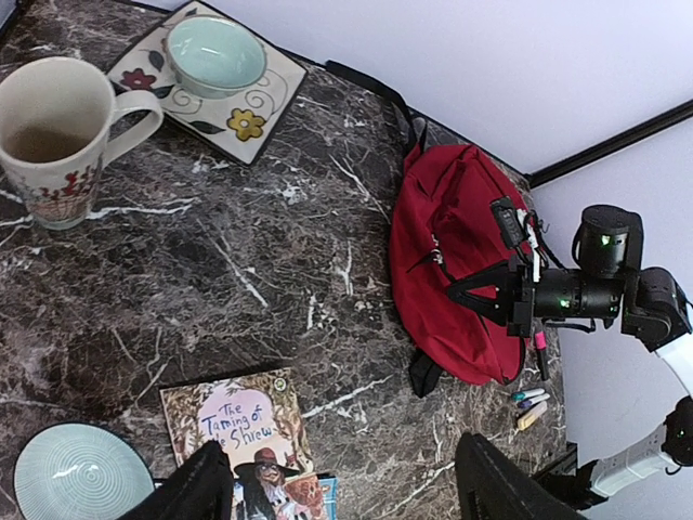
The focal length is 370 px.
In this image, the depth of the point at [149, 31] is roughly 35.7 cm.
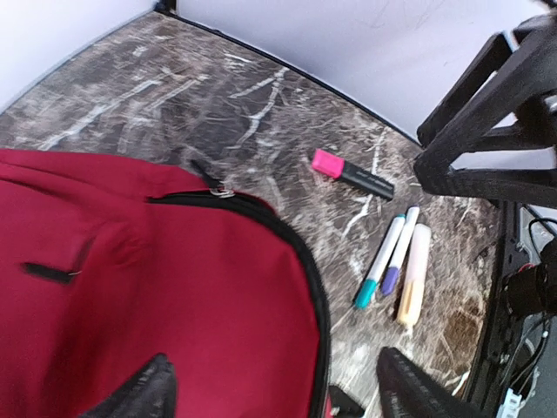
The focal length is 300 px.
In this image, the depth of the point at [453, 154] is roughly 9.8 cm.
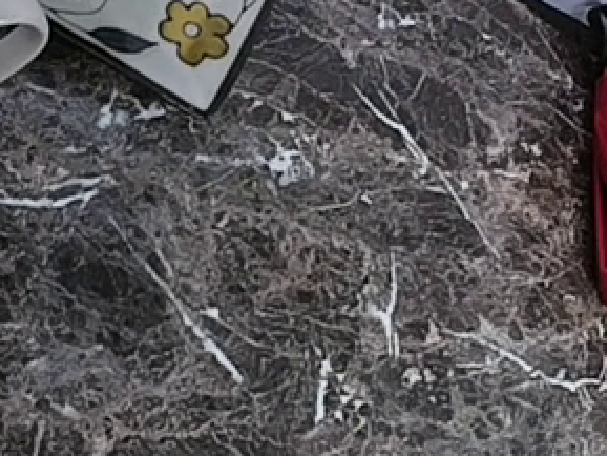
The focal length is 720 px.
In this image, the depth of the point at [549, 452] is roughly 50.7 cm.
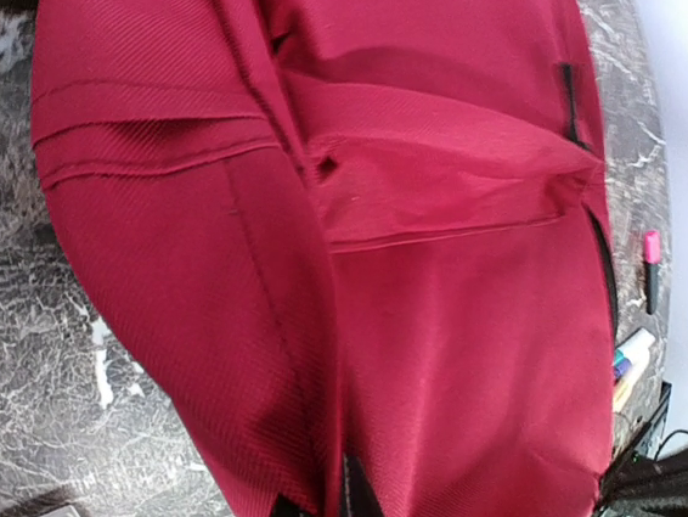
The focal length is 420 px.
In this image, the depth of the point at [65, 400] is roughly 13.8 cm.
